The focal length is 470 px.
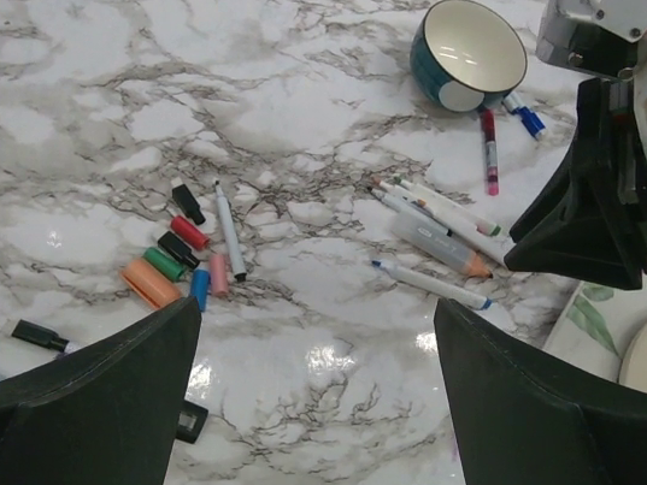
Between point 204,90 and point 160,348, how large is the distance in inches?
13.97

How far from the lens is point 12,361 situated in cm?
31.2

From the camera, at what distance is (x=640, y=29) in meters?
0.161

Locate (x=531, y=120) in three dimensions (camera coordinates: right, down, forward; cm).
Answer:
(22.7, -13.2, 50.6)

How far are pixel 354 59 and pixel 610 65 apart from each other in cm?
34.0

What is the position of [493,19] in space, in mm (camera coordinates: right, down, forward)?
(172, -226, 473)

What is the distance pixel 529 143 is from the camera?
50.6 cm

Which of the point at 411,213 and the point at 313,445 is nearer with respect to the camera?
the point at 313,445

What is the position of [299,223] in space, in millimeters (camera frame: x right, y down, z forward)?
(-20, -16, 401)

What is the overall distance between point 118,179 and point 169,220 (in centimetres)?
5.2

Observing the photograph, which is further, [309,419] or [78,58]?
[78,58]

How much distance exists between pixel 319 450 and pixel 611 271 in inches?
8.95

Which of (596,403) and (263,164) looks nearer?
(596,403)

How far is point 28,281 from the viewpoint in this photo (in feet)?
1.089

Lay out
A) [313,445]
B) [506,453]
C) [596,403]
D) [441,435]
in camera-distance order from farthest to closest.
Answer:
[441,435] > [313,445] > [506,453] > [596,403]

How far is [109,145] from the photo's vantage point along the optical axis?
38.4 cm

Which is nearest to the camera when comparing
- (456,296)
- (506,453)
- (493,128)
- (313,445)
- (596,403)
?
(596,403)

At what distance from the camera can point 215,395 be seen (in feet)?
1.098

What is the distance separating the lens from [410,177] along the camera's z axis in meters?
0.448

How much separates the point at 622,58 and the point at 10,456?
0.212 metres

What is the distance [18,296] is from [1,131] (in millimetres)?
134

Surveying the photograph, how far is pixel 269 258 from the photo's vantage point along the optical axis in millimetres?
383

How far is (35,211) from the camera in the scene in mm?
351
